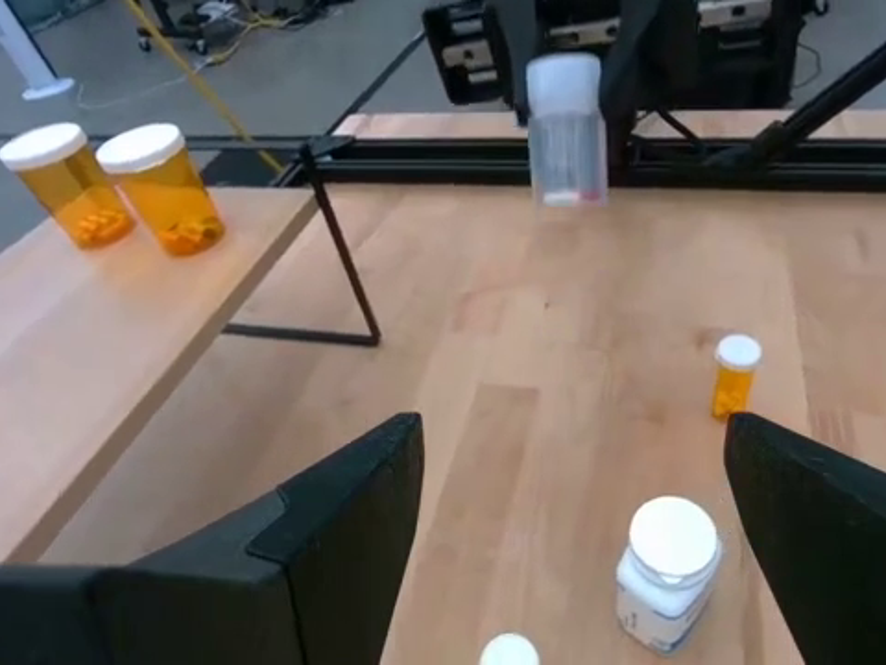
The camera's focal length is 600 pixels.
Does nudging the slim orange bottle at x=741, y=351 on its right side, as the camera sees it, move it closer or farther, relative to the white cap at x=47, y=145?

Closer.

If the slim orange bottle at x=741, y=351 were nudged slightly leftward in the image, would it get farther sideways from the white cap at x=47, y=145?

No.

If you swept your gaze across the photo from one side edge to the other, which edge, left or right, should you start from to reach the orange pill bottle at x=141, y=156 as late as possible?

Right.

